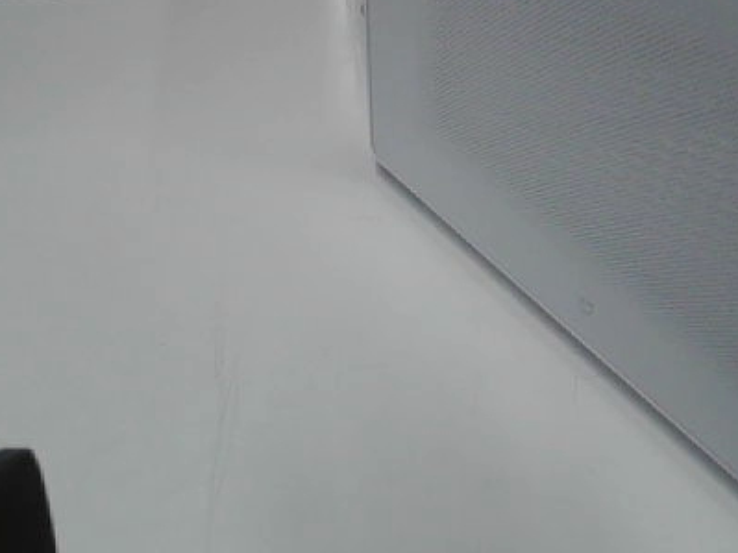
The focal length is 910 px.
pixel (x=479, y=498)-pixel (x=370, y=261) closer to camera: pixel (x=479, y=498)
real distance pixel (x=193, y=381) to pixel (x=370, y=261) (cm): 11
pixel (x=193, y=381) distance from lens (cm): 45
